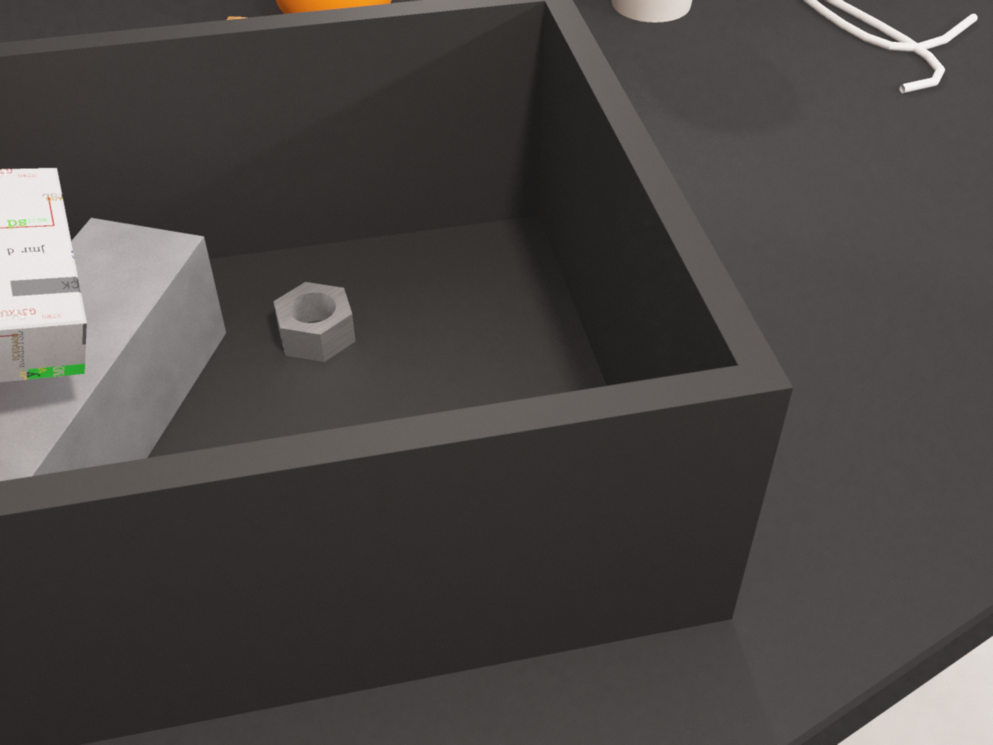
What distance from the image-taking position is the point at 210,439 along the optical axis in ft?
1.532

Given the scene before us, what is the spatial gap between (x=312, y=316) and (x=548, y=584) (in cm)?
20.5

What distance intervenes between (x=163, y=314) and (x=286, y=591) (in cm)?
15.9

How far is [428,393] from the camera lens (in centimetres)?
48.6

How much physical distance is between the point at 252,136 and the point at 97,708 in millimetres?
263

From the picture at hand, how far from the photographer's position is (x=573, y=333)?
51.3 cm

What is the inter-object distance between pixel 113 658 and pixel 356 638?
75 mm

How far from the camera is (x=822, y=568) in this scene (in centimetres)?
42.4

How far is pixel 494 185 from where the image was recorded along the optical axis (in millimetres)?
557

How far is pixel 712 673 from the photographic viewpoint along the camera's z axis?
15.45 inches

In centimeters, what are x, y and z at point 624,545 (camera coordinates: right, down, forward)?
(4.1, 5.6, 36.1)

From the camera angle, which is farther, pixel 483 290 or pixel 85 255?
pixel 483 290

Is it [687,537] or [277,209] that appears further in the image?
[277,209]

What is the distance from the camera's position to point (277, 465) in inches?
11.93

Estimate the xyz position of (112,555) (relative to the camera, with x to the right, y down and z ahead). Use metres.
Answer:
(-0.107, 0.051, 0.311)

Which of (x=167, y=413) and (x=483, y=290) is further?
(x=483, y=290)

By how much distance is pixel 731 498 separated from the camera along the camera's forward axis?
1.167 feet
